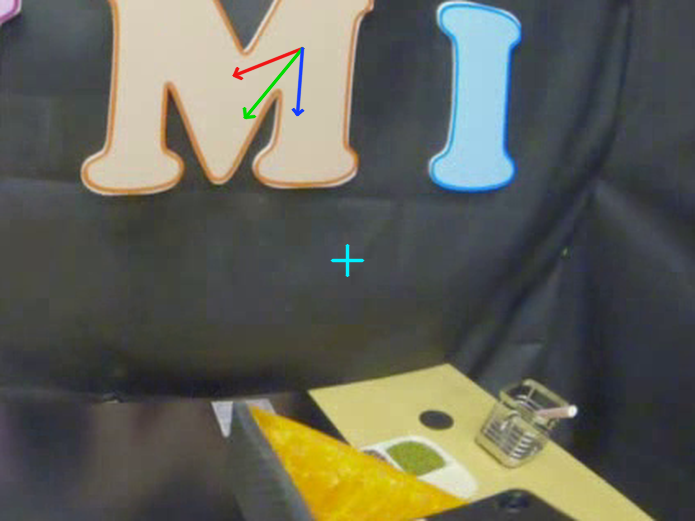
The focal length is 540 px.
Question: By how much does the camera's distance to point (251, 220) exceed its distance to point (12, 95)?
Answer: 19 centimeters

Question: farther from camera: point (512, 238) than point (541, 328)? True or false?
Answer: false

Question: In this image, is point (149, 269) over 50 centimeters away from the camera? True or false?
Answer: true

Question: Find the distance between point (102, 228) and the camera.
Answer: 58 centimeters

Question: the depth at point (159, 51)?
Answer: 53 centimeters

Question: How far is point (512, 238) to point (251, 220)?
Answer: 48 centimeters

